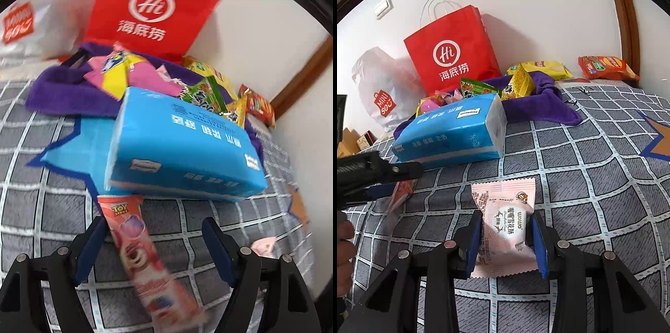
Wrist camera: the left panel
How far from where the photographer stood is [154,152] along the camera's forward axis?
0.098m

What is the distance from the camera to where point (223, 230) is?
156mm

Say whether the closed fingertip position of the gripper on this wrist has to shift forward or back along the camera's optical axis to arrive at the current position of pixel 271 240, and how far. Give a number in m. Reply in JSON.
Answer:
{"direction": "forward", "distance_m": 0.023}

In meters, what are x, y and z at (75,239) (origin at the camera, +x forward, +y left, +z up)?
(0.072, 0.052, -0.042)

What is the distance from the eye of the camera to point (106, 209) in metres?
0.114

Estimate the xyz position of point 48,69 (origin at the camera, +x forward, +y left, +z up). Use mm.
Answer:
(128, 142, 127)

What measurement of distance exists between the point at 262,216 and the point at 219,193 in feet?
0.382

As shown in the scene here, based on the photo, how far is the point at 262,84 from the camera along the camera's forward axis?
46.3 centimetres

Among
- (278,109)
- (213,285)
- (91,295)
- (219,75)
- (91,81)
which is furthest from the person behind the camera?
(278,109)

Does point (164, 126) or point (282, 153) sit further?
point (282, 153)

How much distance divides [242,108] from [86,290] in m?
0.302

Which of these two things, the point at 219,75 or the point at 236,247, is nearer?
the point at 236,247

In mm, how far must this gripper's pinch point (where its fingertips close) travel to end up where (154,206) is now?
14

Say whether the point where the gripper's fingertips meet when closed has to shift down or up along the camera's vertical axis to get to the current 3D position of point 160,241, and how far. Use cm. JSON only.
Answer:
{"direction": "down", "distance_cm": 1.9}

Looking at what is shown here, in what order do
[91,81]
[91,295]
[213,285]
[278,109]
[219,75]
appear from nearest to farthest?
[91,295]
[213,285]
[91,81]
[219,75]
[278,109]

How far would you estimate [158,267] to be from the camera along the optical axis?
0.349 ft

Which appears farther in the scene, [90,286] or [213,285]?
[213,285]

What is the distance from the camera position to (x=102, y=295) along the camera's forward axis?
0.077 metres

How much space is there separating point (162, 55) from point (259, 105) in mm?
373

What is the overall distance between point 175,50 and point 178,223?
13.24 inches

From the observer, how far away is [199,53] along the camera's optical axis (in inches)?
14.75

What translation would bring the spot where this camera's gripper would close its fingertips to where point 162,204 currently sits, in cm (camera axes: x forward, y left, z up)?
(1.6, -0.7, 0.9)

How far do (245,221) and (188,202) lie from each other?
0.296 feet

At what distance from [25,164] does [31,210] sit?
0.153ft

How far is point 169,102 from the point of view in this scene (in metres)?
0.131

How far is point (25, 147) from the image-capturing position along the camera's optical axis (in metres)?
0.108

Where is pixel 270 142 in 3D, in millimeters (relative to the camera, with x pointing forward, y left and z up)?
(381, -304, 76)
